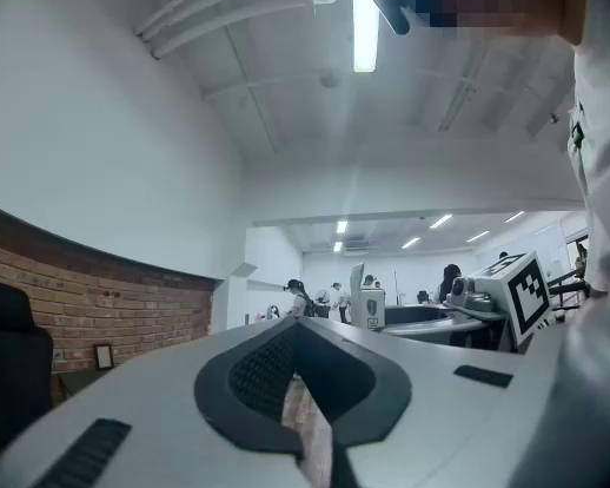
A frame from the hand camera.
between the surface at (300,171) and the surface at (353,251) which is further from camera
The surface at (353,251)
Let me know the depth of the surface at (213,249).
1.62 meters
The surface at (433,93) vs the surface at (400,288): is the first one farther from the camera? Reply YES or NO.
NO
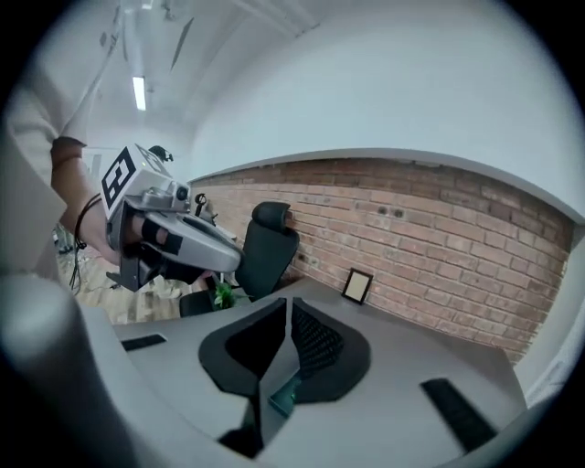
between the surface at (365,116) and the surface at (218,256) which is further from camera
The surface at (365,116)
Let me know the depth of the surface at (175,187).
0.14 meters
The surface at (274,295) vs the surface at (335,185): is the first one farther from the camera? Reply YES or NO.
NO
